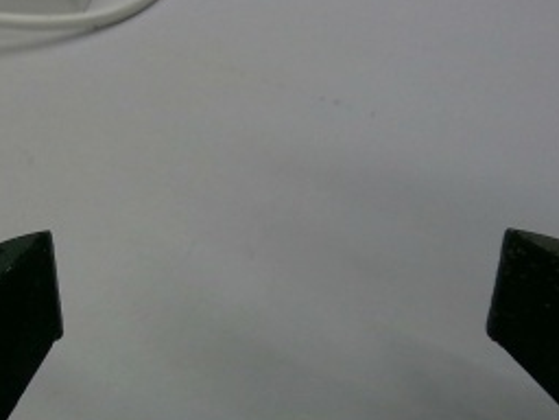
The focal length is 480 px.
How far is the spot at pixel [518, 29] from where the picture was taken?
~210 mm
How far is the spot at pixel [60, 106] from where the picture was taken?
~191 mm
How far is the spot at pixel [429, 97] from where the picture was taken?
~185 mm
